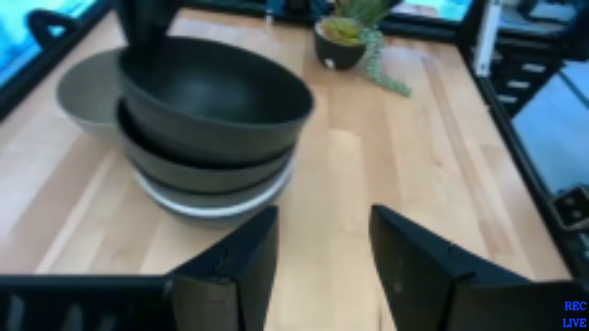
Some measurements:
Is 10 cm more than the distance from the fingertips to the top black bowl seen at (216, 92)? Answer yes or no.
no
